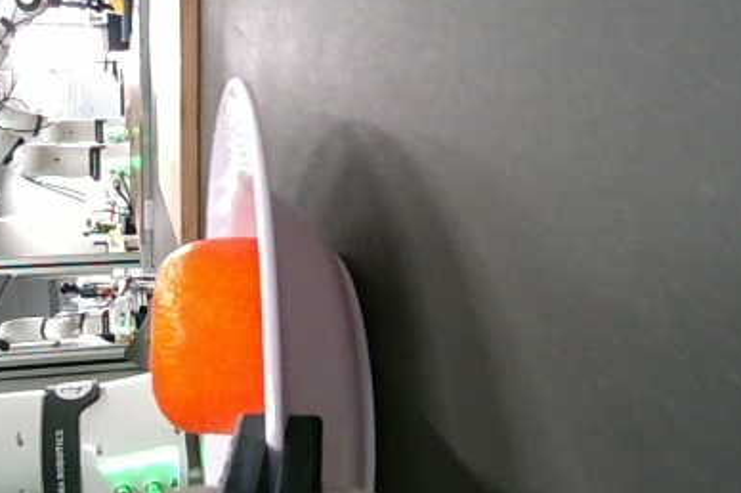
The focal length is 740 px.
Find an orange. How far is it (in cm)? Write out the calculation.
Location: (207, 373)
Edge pixels: (206, 241), (206, 432)
Span in pixels = 432 - 241 = 191 px
Real span: about 6.0 cm
Depth = focal length * real span / span in pixels = 740 * 6.0 / 191 = 23.2 cm
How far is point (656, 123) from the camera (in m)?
0.104
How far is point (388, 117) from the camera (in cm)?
20.2
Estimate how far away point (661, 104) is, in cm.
10.3
